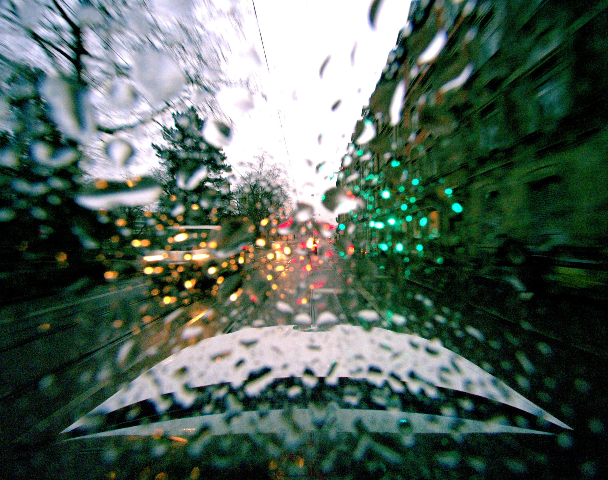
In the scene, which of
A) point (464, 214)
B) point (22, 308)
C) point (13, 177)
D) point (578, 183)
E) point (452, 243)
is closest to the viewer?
point (578, 183)

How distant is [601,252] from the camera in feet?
14.9

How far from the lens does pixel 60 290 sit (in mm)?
7099

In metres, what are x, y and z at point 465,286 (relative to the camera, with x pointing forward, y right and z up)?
(7.15, 4.93, -1.48)

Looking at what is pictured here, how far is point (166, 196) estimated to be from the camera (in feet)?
100

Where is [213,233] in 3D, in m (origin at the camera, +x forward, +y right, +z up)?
(8.81, -3.66, 0.21)

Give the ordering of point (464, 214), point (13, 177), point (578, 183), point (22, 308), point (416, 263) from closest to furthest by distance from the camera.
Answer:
point (578, 183)
point (22, 308)
point (464, 214)
point (416, 263)
point (13, 177)

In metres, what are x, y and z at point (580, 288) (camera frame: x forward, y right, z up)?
(4.90, 5.86, -1.05)

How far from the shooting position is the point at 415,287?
7426 mm

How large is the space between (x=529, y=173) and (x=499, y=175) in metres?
1.12

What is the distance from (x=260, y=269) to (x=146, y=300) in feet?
18.3

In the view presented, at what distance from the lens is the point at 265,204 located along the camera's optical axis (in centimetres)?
3682

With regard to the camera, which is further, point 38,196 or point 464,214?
point 38,196

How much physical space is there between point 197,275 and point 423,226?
10.7m

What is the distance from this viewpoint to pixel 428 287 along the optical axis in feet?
23.5

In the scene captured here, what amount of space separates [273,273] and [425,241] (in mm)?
8833

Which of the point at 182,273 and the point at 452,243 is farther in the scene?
the point at 452,243

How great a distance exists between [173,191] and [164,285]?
27.5m

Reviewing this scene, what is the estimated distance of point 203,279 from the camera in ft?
25.1

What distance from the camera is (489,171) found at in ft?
27.5

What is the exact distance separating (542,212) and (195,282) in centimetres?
1089

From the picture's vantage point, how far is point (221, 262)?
868cm

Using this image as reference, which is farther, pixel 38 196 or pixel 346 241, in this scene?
pixel 346 241
